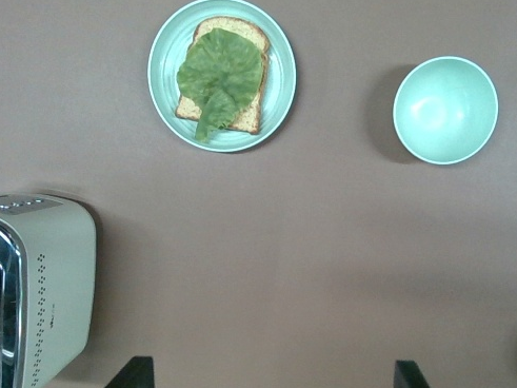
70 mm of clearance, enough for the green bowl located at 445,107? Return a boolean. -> False
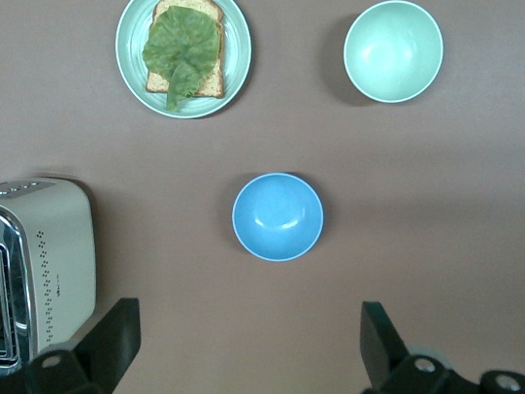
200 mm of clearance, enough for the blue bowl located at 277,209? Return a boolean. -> True
